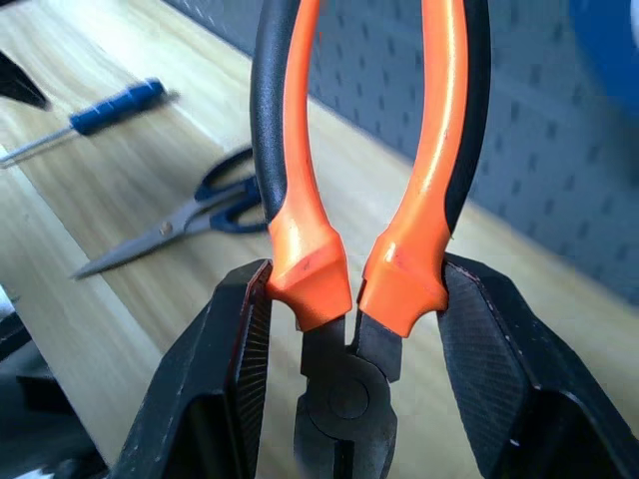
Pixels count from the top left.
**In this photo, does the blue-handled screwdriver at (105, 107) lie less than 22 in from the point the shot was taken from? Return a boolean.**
True

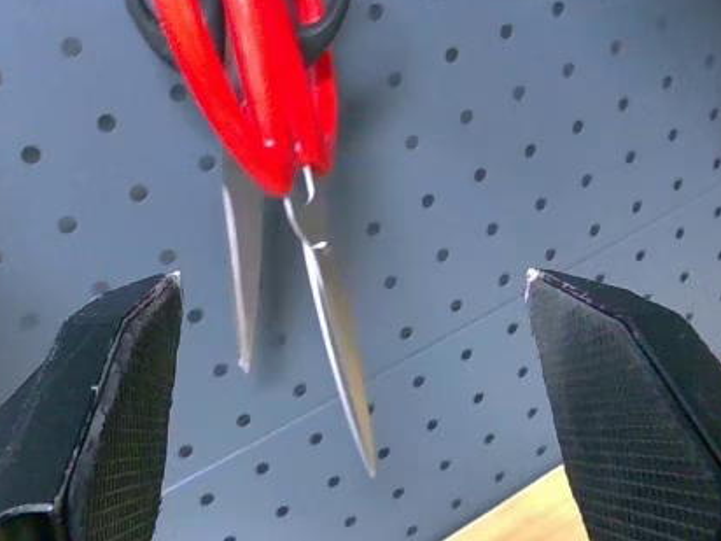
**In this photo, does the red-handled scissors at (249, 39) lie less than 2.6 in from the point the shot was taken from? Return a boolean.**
False

